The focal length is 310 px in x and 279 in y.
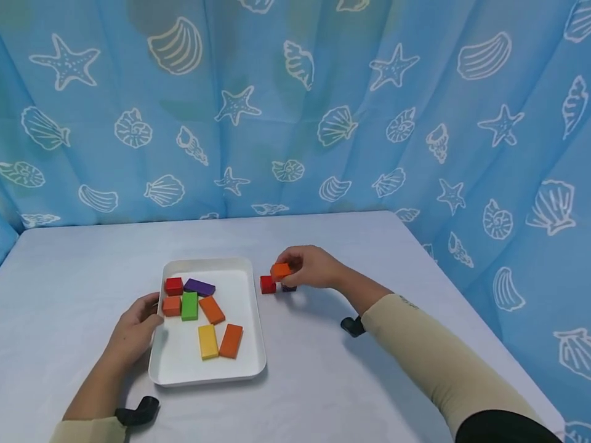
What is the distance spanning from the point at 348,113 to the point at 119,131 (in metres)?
0.48

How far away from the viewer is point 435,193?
0.88 meters

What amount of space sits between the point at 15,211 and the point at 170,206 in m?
0.35

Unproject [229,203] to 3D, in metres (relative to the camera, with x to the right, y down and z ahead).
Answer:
(-0.175, -0.053, 0.788)

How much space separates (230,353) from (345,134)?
0.57 meters

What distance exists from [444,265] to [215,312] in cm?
62.7

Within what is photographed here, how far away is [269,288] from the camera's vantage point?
0.65m

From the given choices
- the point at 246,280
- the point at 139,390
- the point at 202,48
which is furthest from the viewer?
the point at 246,280

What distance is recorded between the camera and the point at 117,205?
693 millimetres

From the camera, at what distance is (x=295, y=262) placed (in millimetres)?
617

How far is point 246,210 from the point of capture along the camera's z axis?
0.81 meters

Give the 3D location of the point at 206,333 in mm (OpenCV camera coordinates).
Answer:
(-162, 228, 541)

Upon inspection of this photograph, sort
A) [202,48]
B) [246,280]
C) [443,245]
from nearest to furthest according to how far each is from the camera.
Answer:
[202,48] < [246,280] < [443,245]

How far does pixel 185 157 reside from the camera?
26.02 inches

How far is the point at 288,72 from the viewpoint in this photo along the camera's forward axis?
0.59m

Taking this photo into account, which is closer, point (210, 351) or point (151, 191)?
point (210, 351)

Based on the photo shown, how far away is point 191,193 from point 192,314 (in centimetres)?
33.5

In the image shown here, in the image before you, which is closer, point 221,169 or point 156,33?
point 156,33

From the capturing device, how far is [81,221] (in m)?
0.71

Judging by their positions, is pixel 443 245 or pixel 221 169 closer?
pixel 221 169

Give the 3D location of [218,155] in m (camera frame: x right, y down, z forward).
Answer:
(-0.172, -0.162, 0.664)

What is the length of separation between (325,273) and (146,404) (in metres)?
0.36

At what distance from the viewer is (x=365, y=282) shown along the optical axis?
1.661ft
